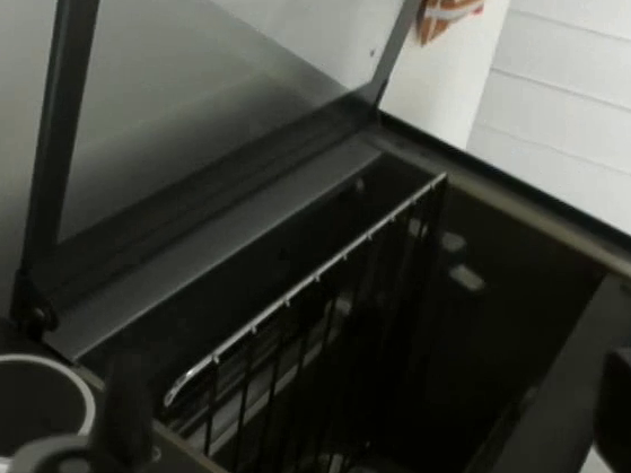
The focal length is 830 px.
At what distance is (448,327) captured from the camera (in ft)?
1.66

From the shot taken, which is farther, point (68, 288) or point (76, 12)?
point (68, 288)

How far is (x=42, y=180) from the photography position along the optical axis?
246mm

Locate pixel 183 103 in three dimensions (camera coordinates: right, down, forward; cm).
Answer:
(-5.7, -5.7, 35.1)

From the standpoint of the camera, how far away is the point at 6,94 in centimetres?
26.9

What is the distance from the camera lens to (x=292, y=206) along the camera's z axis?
1.318 ft

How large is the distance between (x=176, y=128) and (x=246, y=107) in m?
0.05

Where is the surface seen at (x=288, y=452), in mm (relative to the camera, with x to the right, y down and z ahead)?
(-16, 127, 481)

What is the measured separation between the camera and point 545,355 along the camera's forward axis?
0.47m

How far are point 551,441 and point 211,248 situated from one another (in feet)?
0.50

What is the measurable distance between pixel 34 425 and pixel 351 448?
1.178ft

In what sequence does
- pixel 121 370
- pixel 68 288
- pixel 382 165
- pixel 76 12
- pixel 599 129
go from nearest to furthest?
pixel 121 370
pixel 76 12
pixel 68 288
pixel 382 165
pixel 599 129

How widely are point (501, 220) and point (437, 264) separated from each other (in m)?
0.05

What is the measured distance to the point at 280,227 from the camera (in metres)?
0.39

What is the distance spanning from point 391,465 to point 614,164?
76.3 cm

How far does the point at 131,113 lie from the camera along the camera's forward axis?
32.3 cm

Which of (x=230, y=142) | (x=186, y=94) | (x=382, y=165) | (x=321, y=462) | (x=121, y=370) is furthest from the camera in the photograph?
(x=321, y=462)

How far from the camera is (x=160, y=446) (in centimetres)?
26.6

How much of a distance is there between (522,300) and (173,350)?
9.09 inches

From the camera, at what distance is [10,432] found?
0.23 metres

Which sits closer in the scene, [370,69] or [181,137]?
[181,137]

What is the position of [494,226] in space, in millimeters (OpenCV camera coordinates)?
(97, -5, 468)

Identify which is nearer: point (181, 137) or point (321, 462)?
point (181, 137)
